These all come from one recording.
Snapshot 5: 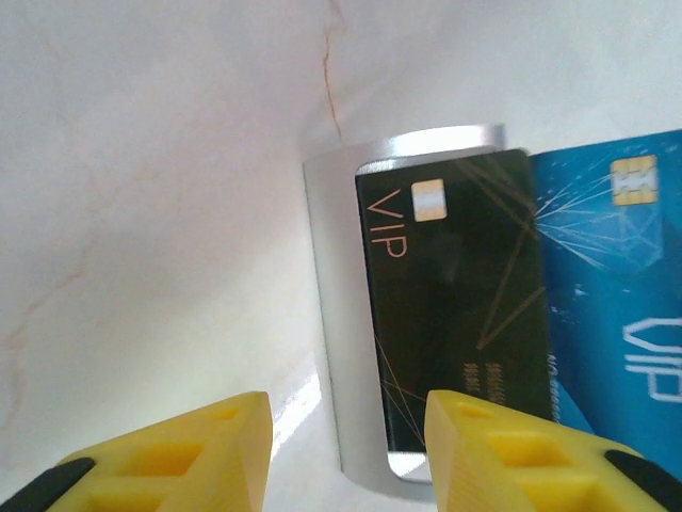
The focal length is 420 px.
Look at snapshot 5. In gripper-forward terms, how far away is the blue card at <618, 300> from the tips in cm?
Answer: 2.0 centimeters
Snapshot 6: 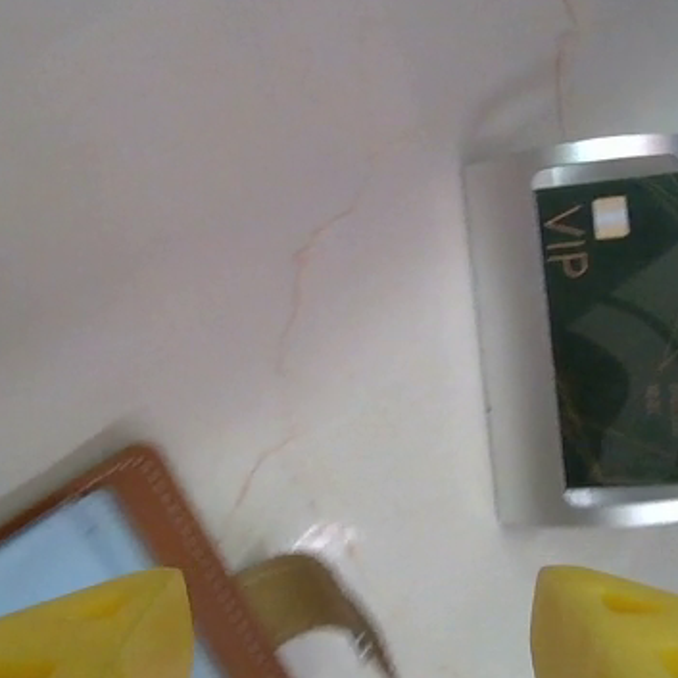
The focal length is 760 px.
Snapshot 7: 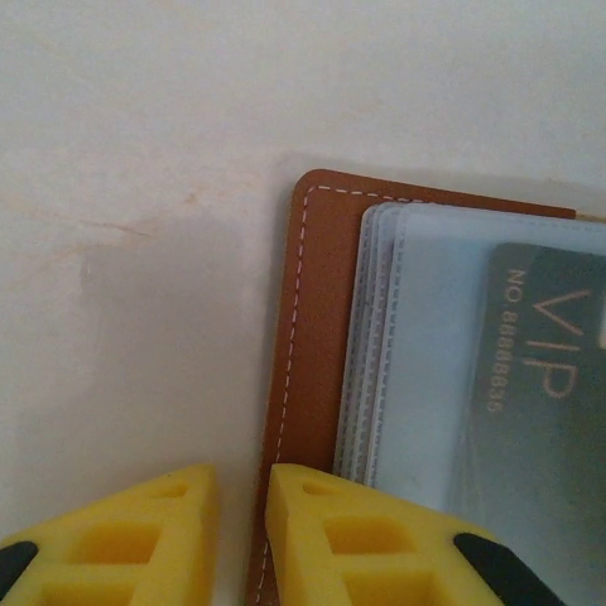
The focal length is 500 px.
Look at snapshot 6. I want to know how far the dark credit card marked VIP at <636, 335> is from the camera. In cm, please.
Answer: 20.6 centimeters
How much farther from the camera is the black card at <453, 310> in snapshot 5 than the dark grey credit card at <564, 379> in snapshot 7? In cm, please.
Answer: 3.2 centimeters
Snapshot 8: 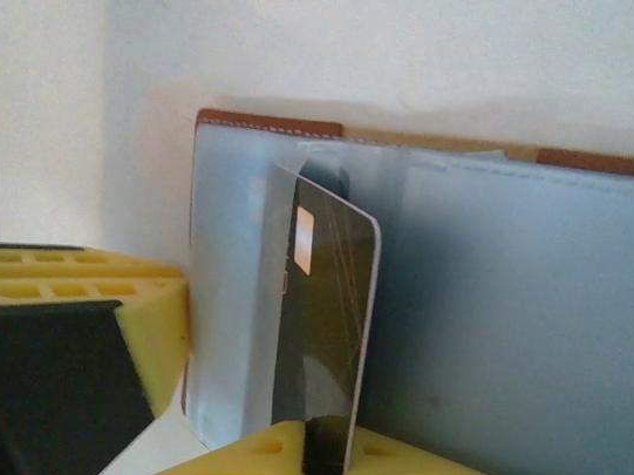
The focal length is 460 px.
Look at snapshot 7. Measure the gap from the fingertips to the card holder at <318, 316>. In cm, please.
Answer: 3.5 centimeters
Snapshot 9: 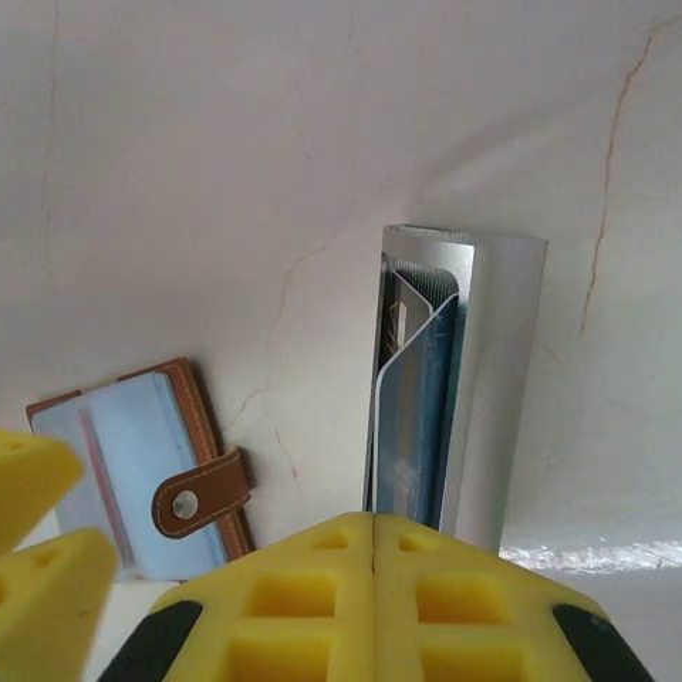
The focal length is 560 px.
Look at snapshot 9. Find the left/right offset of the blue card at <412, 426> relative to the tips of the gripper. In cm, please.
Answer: right by 0.9 centimeters
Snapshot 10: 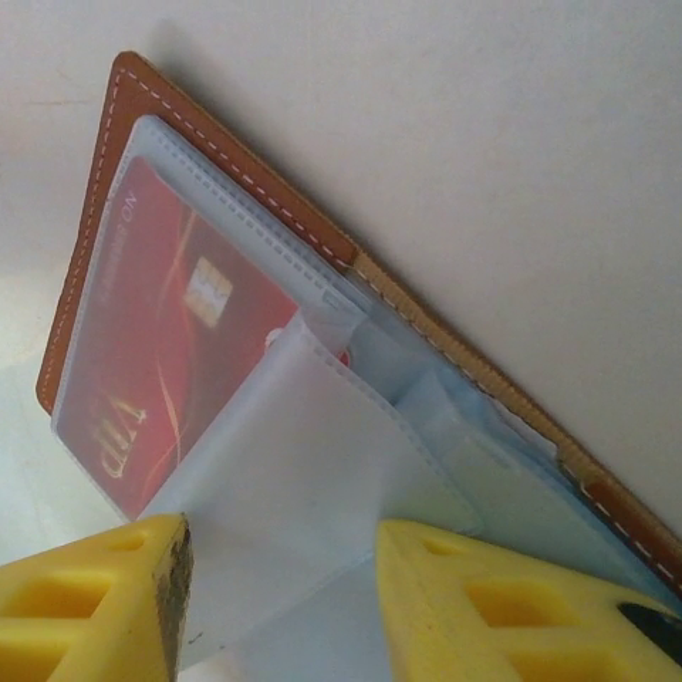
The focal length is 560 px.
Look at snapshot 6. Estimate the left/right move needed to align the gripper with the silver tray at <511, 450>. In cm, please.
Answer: right by 4.5 centimeters
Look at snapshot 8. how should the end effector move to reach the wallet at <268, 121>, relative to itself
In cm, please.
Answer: left by 1.5 centimeters; up by 5.5 centimeters; forward by 6.0 centimeters
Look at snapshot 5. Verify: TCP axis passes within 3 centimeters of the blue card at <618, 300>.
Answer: no
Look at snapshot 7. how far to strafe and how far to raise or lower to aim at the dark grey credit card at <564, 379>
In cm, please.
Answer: right by 5.5 centimeters; up by 2.3 centimeters
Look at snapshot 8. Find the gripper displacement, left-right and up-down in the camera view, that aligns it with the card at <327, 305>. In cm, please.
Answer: right by 0.0 centimeters; up by 3.1 centimeters
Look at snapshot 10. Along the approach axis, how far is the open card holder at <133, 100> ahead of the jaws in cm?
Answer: 4.1 centimeters
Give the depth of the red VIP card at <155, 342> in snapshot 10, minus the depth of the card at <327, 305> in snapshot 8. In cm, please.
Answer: 3.1 centimeters
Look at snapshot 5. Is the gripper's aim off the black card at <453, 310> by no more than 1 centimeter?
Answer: no
